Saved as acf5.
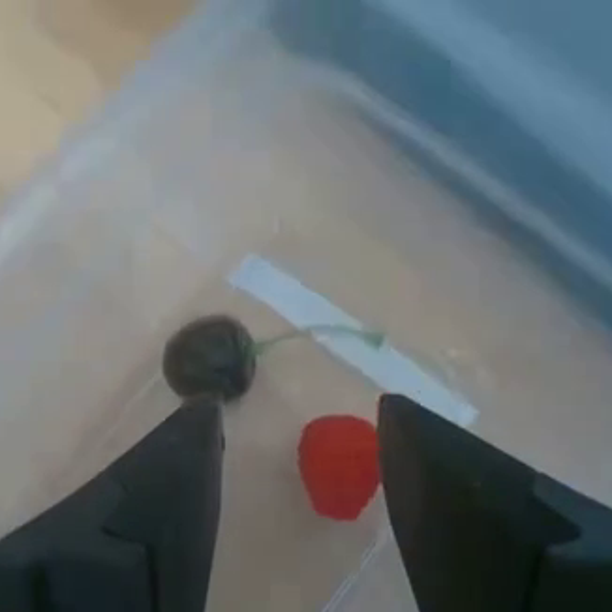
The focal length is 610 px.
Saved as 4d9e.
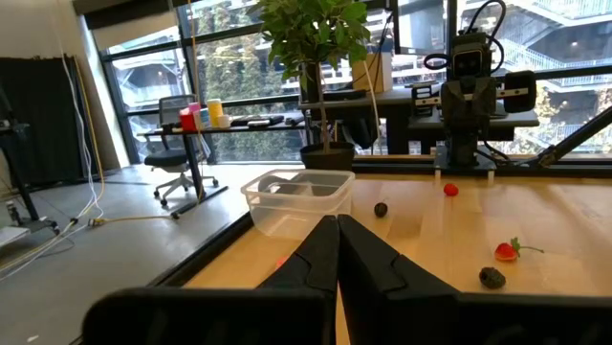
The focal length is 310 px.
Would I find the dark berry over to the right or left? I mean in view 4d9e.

Right.

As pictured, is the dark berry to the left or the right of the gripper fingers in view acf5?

Left.

